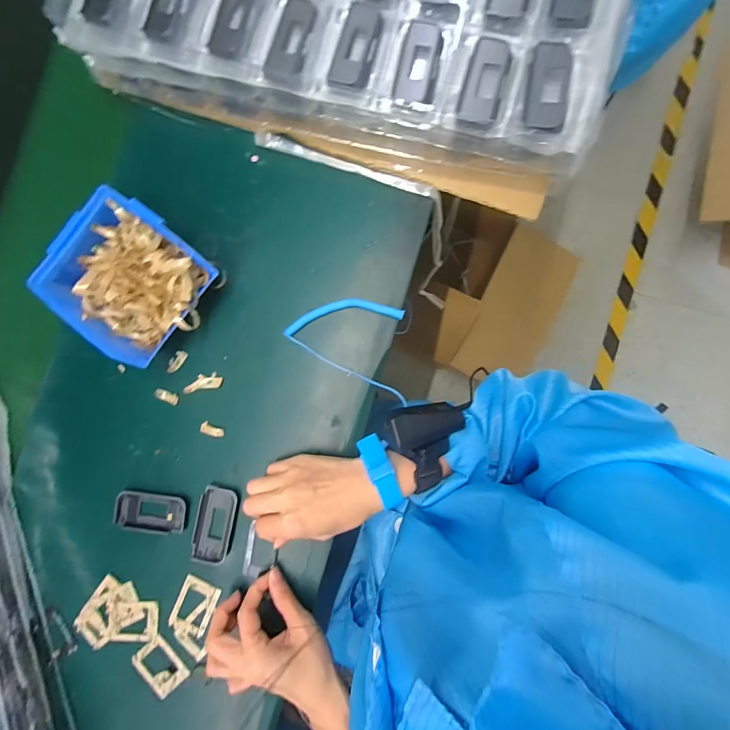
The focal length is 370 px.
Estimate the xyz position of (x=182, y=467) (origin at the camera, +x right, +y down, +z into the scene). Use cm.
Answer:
(-19.4, 10.8, 39.6)

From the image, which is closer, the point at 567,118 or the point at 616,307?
the point at 567,118

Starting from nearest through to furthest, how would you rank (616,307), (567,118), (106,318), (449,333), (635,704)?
(635,704) < (567,118) < (106,318) < (449,333) < (616,307)

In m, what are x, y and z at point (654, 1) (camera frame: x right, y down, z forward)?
(0.394, -0.495, 0.508)

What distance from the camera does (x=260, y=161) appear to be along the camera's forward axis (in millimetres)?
407

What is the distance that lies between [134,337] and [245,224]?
0.536 feet

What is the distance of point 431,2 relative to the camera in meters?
0.335

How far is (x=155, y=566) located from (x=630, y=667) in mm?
424

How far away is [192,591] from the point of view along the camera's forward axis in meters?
0.392

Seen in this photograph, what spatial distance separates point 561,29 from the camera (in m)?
0.330

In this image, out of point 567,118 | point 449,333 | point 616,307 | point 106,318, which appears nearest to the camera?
point 567,118

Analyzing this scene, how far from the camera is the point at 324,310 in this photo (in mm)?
388

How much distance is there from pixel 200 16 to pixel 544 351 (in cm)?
107.8

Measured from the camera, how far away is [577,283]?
3.591 feet

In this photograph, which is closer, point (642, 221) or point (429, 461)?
point (429, 461)

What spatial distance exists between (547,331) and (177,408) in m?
0.913

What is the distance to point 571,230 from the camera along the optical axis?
110.4 centimetres

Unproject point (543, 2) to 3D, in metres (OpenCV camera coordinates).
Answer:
(0.157, -0.319, 0.329)

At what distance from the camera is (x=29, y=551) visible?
16.29 inches

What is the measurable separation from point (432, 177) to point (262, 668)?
49.1 centimetres

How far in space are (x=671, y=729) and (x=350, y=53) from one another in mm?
480

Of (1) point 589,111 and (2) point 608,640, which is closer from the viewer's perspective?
(2) point 608,640

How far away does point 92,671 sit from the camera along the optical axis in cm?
40.2
